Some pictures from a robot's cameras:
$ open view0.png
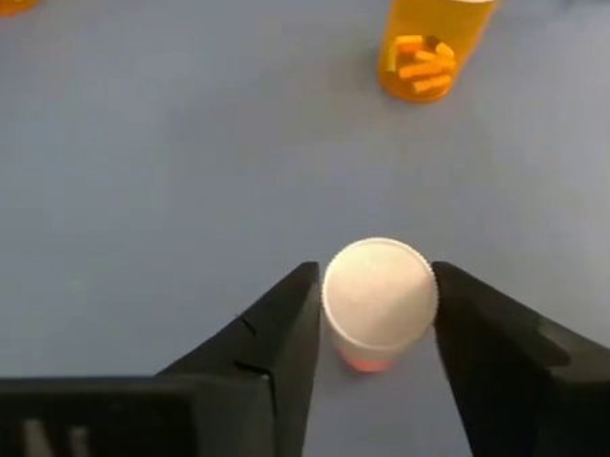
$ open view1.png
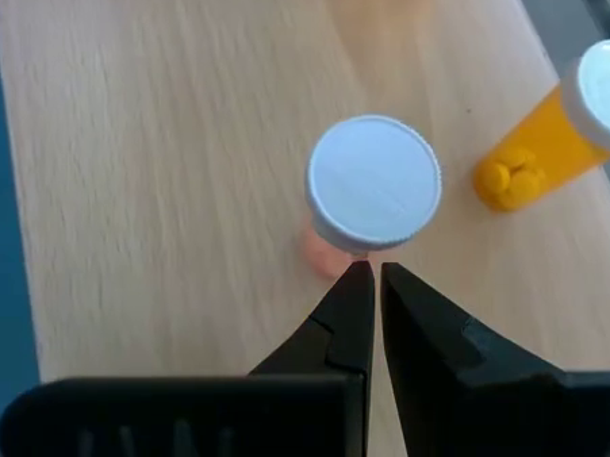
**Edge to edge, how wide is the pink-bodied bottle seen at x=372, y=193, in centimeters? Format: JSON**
{"answer_cm": 2.7}

